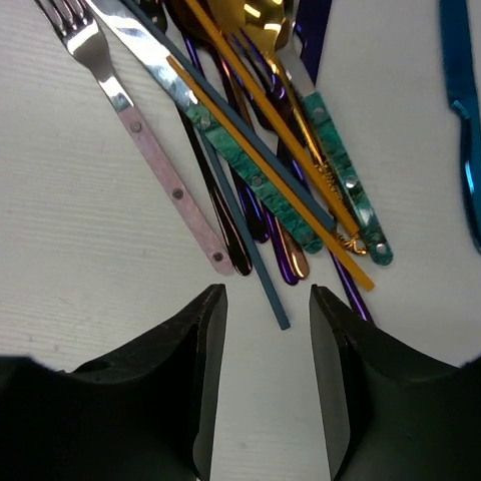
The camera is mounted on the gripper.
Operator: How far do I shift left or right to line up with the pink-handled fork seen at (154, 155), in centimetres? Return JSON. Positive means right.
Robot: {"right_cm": -6.9}
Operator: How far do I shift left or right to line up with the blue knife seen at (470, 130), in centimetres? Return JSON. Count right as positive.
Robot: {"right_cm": 12.9}
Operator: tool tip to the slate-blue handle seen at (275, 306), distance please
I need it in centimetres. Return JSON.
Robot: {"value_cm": 10.8}
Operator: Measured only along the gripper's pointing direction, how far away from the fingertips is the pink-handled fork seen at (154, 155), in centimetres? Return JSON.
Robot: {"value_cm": 11.3}
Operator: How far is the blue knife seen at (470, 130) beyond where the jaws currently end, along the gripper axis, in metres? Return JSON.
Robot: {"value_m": 0.135}
